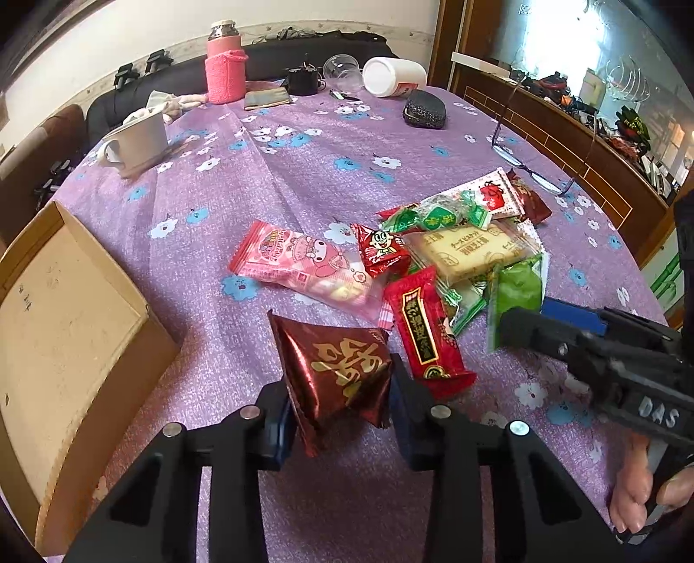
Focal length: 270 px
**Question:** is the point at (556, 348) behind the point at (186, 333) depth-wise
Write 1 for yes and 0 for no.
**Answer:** 0

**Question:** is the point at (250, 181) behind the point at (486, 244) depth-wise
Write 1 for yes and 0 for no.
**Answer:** 1

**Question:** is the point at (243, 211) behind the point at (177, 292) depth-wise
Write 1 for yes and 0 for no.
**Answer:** 1

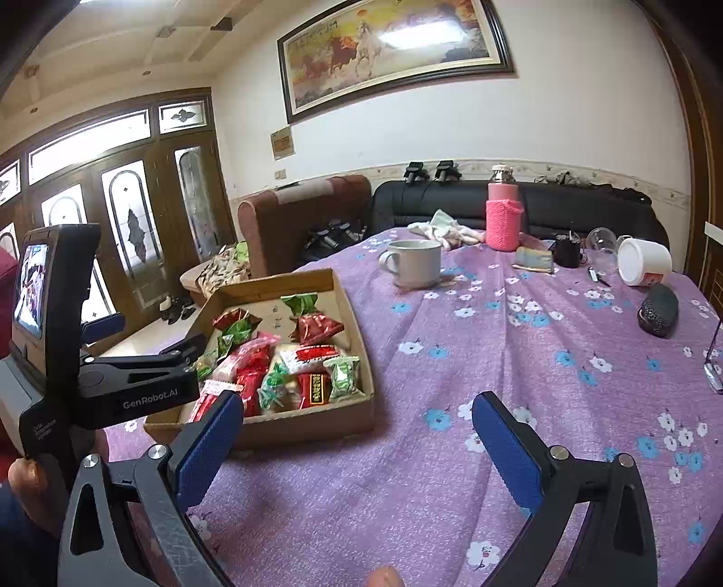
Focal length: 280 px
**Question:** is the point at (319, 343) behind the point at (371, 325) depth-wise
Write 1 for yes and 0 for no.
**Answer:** 0

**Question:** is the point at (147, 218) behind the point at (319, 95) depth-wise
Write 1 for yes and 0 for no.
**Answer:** 1

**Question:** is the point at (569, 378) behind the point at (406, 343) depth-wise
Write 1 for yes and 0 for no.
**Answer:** 0

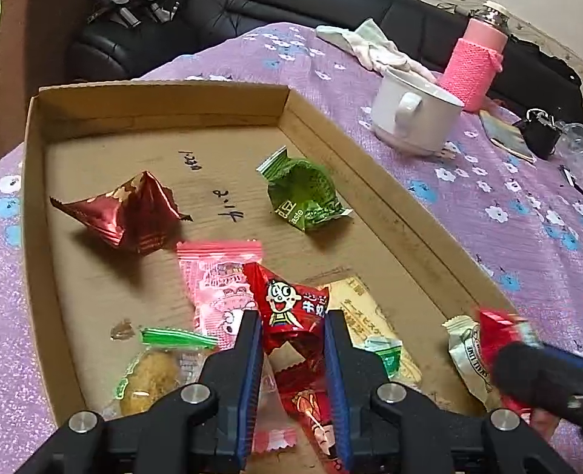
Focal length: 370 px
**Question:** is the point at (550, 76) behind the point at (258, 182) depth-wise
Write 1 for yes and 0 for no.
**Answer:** 1

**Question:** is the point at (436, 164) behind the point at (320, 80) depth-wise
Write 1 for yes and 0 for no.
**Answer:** 0

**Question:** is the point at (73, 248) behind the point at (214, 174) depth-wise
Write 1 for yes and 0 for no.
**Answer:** 0

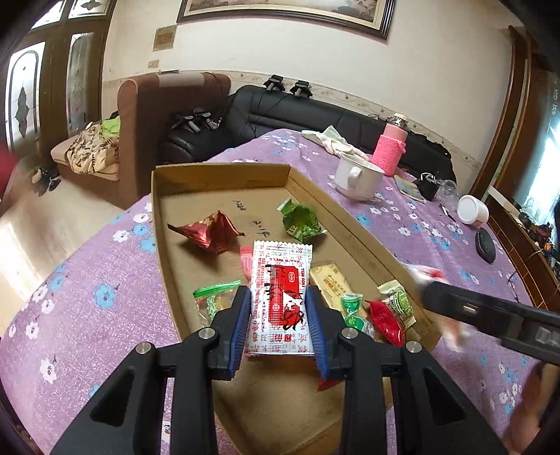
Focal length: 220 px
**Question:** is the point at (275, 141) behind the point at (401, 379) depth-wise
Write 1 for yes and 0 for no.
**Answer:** 1

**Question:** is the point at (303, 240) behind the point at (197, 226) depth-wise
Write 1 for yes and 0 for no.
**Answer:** 1

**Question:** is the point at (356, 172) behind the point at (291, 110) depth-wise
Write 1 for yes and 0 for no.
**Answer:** 0

